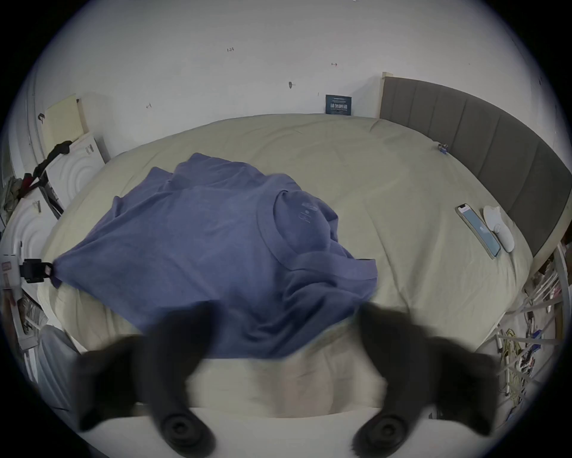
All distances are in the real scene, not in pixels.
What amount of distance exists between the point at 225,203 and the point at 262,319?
0.20 m

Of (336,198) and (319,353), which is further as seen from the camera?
(336,198)

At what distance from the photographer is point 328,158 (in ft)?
1.16

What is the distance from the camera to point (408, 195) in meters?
0.26

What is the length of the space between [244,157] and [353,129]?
1.420 ft

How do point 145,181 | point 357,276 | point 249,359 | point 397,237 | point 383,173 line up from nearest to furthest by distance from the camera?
point 249,359 < point 357,276 < point 397,237 < point 383,173 < point 145,181

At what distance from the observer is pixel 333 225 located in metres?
0.21

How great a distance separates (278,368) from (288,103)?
46.12 inches

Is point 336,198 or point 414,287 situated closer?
point 414,287

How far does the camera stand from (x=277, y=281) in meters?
0.19

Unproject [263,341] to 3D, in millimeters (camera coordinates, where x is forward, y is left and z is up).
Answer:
(148, 23, -115)

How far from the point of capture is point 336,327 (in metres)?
0.16

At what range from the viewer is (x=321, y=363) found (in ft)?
0.40

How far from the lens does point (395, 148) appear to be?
402mm

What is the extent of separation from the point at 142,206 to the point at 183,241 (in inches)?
7.19

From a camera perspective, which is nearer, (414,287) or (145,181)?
(414,287)

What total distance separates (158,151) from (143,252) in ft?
1.92

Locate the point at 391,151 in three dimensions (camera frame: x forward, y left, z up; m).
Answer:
(0.386, -0.297, 0.219)

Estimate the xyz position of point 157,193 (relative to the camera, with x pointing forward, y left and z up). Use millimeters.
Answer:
(312, 298, 84)

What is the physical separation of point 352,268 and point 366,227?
0.235 feet

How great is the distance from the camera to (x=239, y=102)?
2.712 ft

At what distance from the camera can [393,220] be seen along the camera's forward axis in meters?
0.23

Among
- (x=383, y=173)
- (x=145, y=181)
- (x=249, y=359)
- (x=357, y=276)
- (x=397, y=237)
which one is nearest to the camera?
(x=249, y=359)
